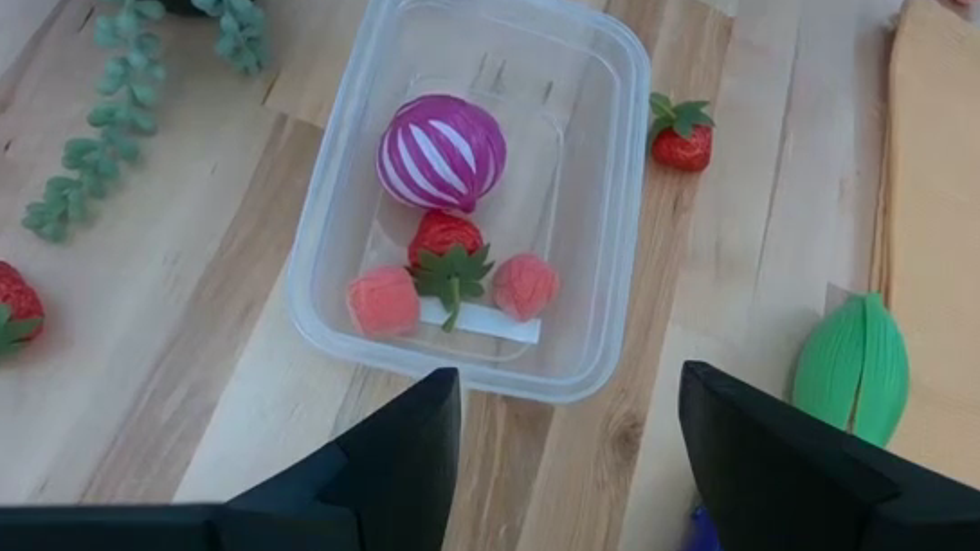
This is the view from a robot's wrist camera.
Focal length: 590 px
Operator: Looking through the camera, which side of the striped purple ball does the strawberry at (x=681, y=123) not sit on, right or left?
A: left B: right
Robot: A: left
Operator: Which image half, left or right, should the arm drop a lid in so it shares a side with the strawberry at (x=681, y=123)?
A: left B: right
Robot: B: right
